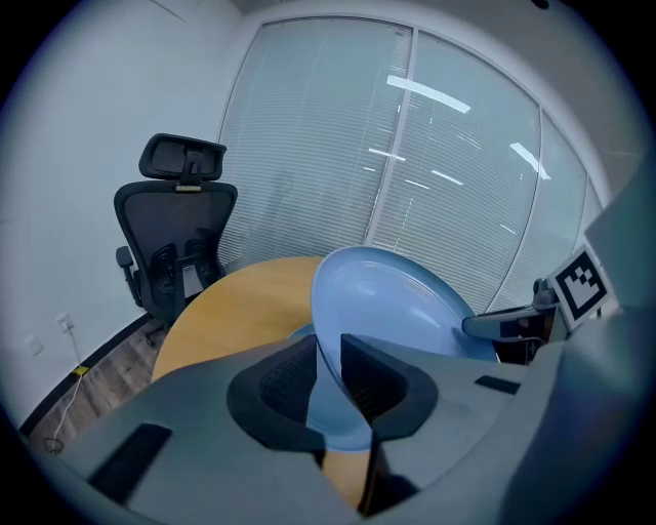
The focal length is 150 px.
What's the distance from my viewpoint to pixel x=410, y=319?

approx. 0.164m

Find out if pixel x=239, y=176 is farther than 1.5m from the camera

nope

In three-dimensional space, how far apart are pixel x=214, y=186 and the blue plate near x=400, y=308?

approx. 0.757m

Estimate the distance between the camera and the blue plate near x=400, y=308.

approx. 0.170m

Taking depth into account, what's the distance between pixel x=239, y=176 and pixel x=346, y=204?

approx. 0.721m

